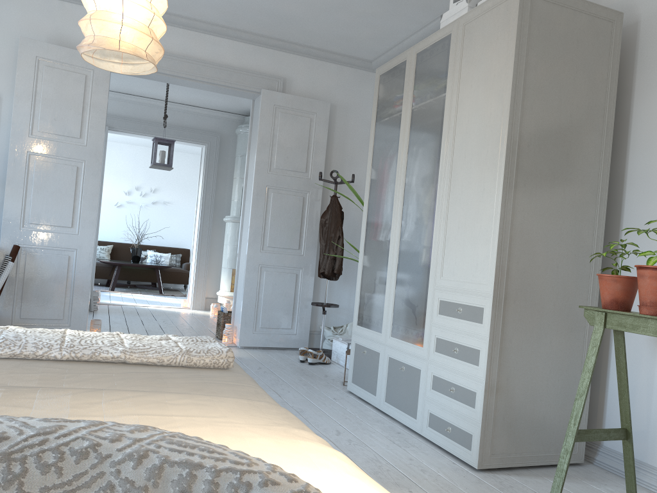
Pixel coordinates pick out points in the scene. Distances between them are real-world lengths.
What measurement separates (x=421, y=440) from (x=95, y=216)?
3211 millimetres

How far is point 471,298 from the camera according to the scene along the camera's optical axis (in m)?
2.64

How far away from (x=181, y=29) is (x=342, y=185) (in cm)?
199

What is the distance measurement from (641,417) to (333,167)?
3575 millimetres

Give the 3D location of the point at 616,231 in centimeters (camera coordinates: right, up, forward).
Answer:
(143, 13, 282)

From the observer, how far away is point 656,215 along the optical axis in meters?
2.62

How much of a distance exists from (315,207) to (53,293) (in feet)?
7.68

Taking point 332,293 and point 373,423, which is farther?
point 332,293

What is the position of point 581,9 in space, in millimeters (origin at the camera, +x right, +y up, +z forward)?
(1173, 1144, 2636)

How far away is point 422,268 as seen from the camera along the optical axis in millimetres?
5391

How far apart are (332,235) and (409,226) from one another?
874 millimetres

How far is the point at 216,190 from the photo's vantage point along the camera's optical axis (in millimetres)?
8095

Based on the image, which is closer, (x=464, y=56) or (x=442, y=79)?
(x=464, y=56)

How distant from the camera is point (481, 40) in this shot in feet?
9.02

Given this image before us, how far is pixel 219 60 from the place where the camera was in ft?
16.6

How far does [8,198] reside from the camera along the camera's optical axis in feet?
14.2

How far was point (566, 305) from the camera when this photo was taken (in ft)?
8.71

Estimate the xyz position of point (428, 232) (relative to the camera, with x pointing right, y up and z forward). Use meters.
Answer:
(0.90, 0.22, 5.08)

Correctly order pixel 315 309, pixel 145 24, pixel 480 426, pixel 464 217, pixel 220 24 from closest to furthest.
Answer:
pixel 145 24 → pixel 480 426 → pixel 464 217 → pixel 220 24 → pixel 315 309

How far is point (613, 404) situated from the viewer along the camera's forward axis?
274 cm

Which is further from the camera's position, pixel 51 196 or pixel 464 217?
pixel 51 196

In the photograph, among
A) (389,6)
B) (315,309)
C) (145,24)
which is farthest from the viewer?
(315,309)

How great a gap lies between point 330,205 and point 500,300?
2.73 metres
